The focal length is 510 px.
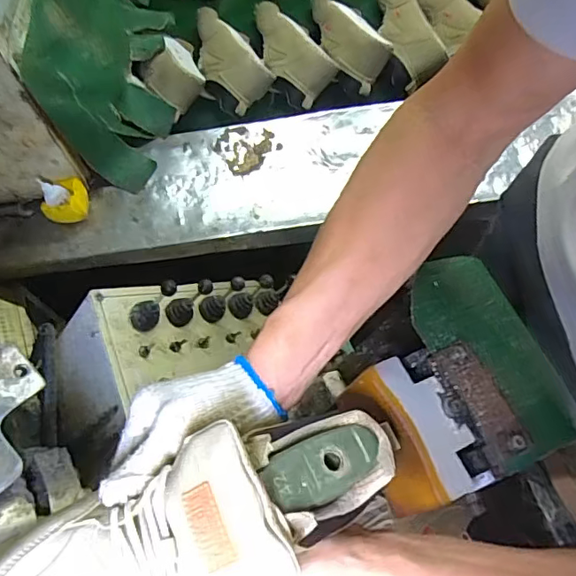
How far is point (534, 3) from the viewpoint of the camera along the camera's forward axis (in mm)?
273

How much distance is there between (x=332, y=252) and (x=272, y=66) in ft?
2.297

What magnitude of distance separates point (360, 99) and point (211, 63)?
11.79 inches

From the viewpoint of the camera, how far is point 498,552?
0.350 m

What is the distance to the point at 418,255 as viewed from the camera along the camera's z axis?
0.401 metres

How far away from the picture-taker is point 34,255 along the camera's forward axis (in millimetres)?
804

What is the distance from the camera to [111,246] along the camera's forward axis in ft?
2.656

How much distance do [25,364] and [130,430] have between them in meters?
0.096

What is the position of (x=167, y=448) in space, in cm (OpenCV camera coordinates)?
(-8.0, 10.1, 33.8)

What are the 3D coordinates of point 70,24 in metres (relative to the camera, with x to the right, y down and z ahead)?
(-0.365, -0.442, 0.768)

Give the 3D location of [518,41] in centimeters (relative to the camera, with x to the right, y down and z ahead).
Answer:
(13.9, -15.2, 30.3)

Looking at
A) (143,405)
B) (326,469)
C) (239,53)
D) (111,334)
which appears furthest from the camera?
(239,53)

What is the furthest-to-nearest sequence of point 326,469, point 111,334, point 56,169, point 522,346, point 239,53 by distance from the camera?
point 239,53
point 56,169
point 111,334
point 522,346
point 326,469

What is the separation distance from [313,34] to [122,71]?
0.414 metres

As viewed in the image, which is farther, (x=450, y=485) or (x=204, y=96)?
(x=204, y=96)

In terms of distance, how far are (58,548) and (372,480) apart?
0.631 ft

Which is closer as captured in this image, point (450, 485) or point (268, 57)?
point (450, 485)

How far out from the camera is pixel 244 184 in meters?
0.872

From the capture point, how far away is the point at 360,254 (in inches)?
14.90

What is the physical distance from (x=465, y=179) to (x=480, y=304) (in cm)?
12.9

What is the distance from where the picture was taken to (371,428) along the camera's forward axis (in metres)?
0.359

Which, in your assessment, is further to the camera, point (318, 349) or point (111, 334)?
point (111, 334)

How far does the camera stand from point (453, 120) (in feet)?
1.185
